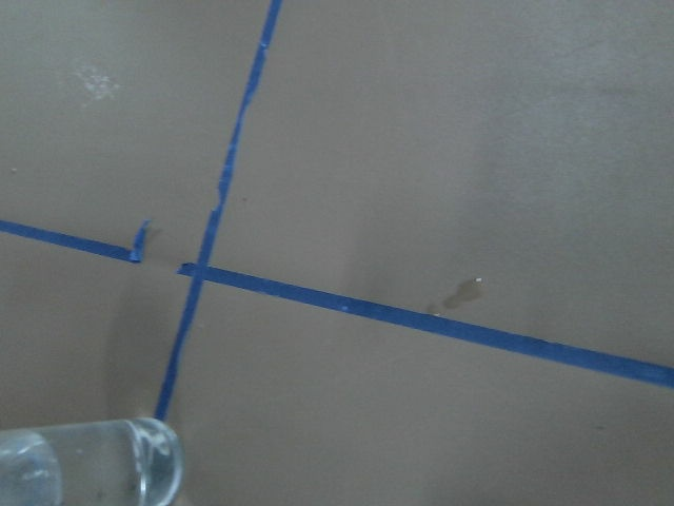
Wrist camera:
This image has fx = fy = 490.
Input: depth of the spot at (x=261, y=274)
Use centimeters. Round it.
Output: 33 cm
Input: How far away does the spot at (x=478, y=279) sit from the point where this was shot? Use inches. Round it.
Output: 11 in
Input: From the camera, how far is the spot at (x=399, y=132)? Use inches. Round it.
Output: 13 in
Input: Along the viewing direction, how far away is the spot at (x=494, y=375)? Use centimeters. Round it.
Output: 27 cm
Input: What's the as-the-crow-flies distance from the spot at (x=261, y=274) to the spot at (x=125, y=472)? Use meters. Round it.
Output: 0.14 m
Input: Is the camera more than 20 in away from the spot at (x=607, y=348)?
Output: no
